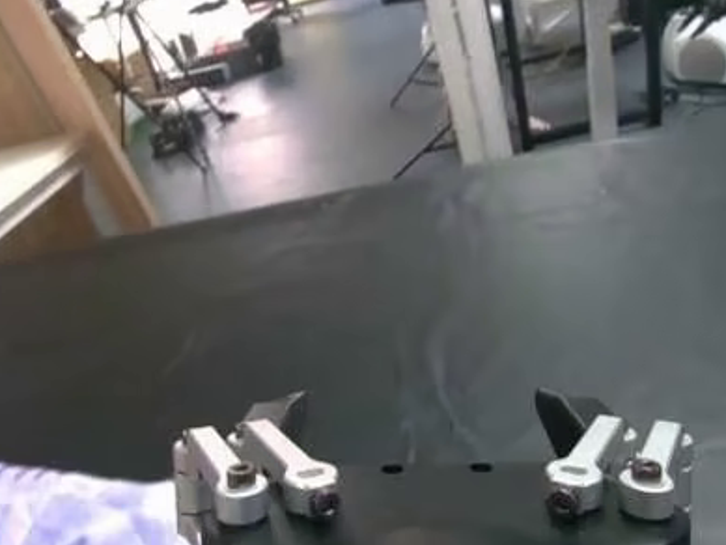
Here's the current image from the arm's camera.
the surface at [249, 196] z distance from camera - 2995 mm.
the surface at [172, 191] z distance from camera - 3352 mm.
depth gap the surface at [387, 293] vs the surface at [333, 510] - 363 mm.
